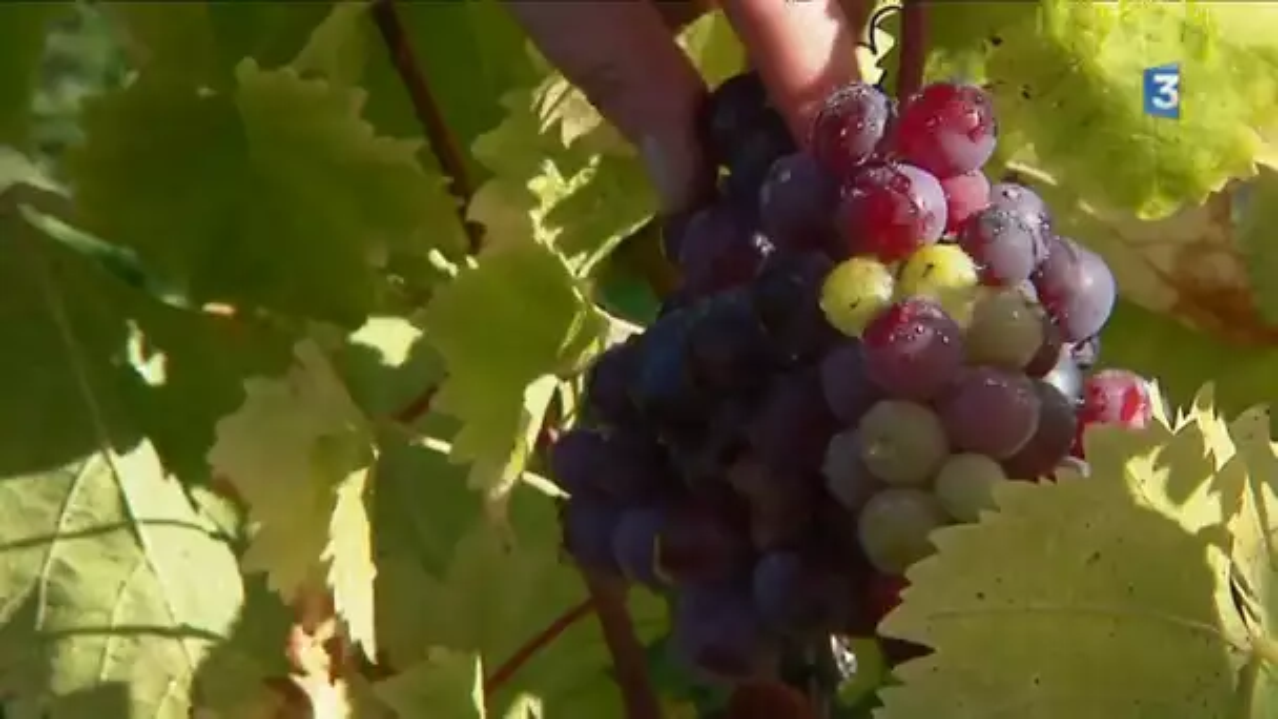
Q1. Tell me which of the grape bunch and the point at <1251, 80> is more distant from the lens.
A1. The point at <1251, 80>.

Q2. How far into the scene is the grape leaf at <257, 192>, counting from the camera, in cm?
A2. 59.7 cm.

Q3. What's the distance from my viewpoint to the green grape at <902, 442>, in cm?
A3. 42.5 cm.

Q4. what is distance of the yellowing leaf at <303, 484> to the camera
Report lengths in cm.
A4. 55.5 cm.

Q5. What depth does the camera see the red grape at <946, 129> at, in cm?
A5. 43.5 cm.

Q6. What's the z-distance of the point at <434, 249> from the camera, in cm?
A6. 59.2 cm.

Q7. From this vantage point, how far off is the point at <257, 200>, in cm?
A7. 59.7 cm.

